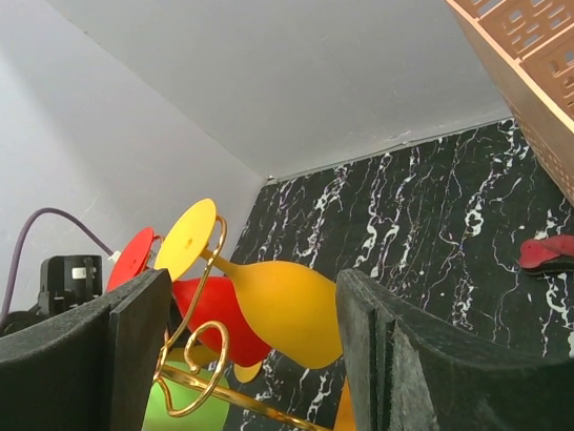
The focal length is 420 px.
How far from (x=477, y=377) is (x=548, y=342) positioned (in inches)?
17.85

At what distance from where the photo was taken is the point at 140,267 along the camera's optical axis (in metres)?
0.359

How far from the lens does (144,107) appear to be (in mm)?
896

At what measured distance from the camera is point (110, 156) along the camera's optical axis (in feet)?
2.750

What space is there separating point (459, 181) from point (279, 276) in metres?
0.396

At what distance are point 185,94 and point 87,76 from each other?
197 millimetres

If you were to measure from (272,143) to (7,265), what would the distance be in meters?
0.576

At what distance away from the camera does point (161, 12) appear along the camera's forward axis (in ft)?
2.404

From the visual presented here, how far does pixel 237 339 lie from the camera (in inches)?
16.39

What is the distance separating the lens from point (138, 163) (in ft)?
2.866

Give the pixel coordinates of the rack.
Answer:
[199, 377]

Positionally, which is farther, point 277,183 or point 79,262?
point 277,183

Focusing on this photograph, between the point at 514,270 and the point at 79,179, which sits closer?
the point at 514,270

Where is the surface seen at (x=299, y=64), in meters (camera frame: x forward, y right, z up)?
(0.727, 0.021, 0.262)

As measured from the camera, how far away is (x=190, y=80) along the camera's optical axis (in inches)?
33.71

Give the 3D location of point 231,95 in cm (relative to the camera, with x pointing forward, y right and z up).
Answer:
(85.6, -11.4, 24.7)

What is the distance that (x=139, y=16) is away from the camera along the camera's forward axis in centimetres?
75.7

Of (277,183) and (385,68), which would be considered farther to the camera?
(277,183)
